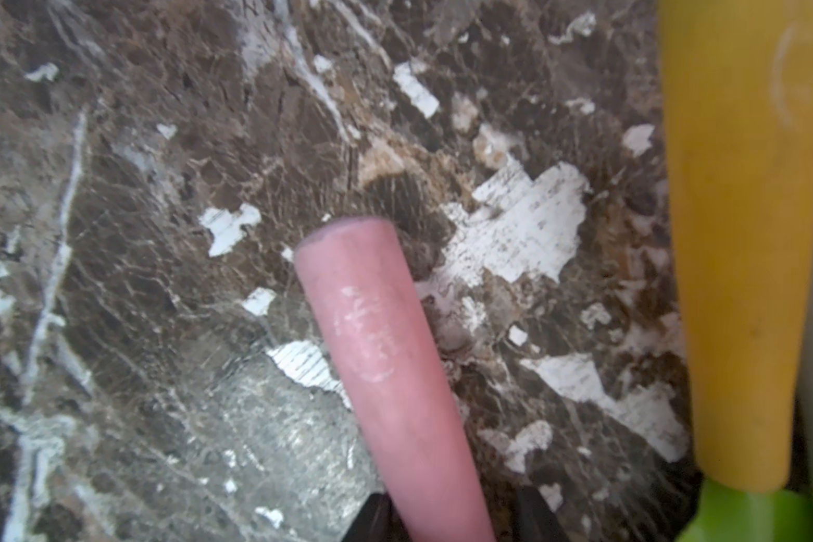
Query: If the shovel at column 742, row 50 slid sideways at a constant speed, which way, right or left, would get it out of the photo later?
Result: left
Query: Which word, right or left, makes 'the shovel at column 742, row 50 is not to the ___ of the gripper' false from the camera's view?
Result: right
